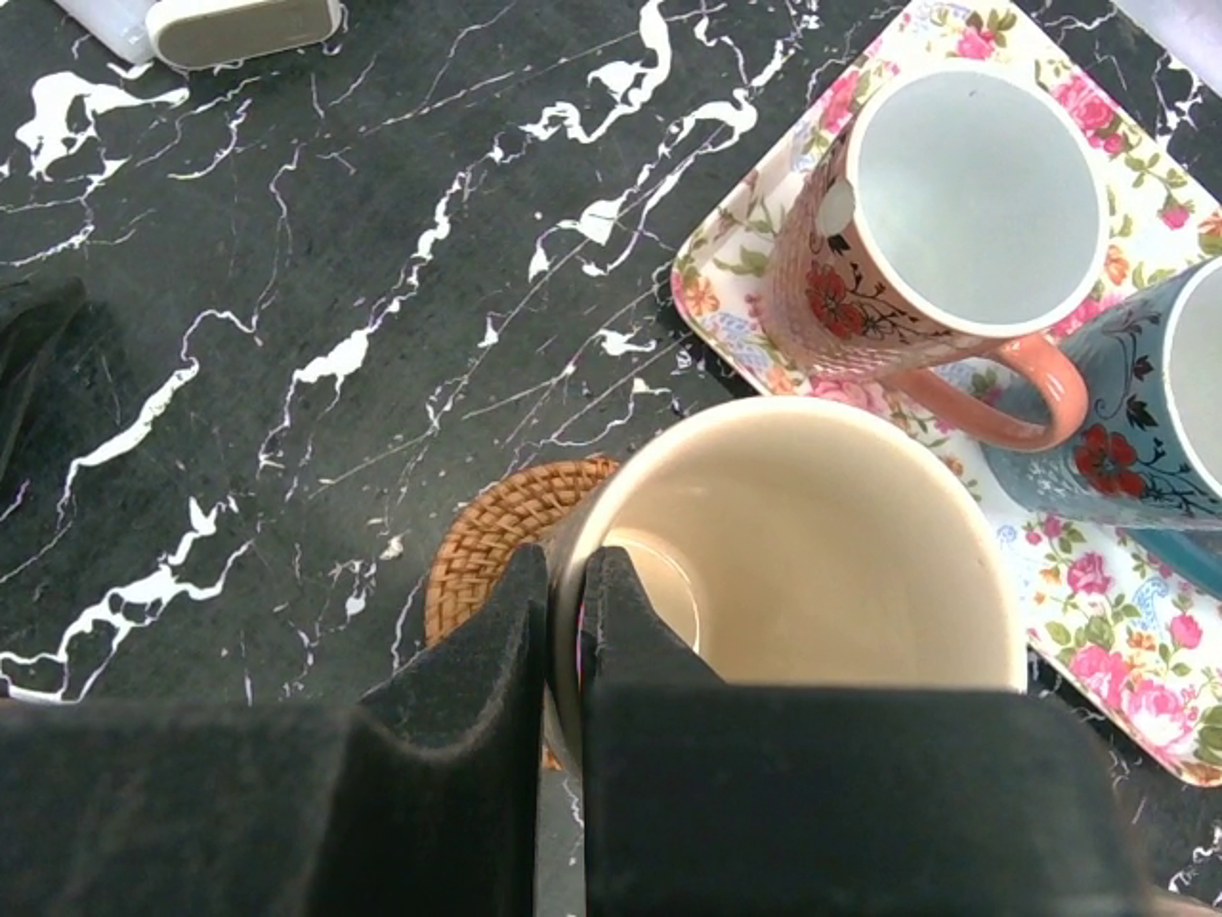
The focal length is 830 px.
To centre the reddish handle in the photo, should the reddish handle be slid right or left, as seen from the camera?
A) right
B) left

B

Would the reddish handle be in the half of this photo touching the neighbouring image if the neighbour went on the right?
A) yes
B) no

A

